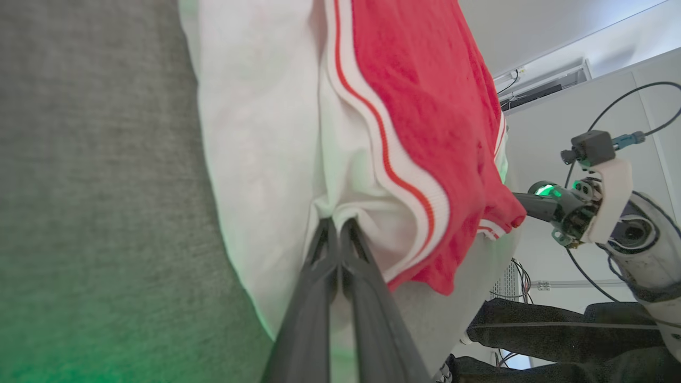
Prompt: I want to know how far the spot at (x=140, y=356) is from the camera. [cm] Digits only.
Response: 6

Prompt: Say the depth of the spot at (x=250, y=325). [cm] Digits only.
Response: 8

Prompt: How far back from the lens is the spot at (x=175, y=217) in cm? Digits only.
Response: 7

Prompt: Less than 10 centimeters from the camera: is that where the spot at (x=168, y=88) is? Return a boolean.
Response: true

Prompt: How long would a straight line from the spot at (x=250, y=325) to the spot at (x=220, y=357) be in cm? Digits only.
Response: 1

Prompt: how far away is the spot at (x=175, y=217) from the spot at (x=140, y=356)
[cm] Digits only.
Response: 3

